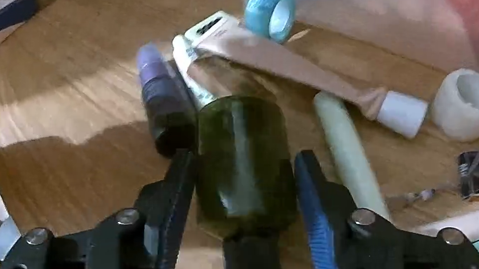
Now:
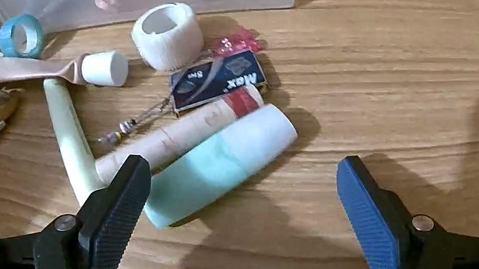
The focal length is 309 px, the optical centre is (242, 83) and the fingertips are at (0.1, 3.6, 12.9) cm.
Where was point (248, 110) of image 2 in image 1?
out of view
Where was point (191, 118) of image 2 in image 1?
out of view
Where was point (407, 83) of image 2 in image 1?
out of view
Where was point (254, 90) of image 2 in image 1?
out of view
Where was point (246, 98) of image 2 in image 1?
out of view
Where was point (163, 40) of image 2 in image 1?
out of view
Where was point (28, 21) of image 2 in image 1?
[289, 2]
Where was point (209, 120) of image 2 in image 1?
out of view
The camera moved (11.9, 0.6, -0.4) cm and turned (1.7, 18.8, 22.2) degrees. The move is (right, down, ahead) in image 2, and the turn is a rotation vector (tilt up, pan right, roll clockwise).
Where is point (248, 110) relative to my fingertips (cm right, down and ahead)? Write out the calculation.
Match in image 1: out of view, so can't triangulate
Estimated depth ≈ 13.8 cm
Right of the camera = (x − centre x) × depth / focal length = (248 − 242) × 13.8 / 309 = 0.3 cm
Down from the camera = (y − centre y) × depth / focal length = (110 − 83) × 13.8 / 309 = 1.2 cm
Offset = (right, down, depth) − fingertips = (0.3, 1.2, 13.8) − (0.1, 3.6, 12.9) = (0.2, -2.4, 0.9) cm
Would closing now pinch that exact spot? no
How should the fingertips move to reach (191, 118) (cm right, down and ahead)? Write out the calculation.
Match in image 1: out of view, so can't triangulate
Estimated depth ≈ 13.8 cm
Right of the camera = (x − centre x) × depth / focal length = (191 − 242) × 13.8 / 309 = -2.3 cm
Down from the camera = (y − centre y) × depth / focal length = (118 − 83) × 13.8 / 309 = 1.6 cm
Offset = (right, down, depth) − fingertips = (-2.3, 1.6, 13.8) − (0.1, 3.6, 12.9) = (-2.4, -2.0, 0.9) cm
Would closing now pinch that exact spot? maybe
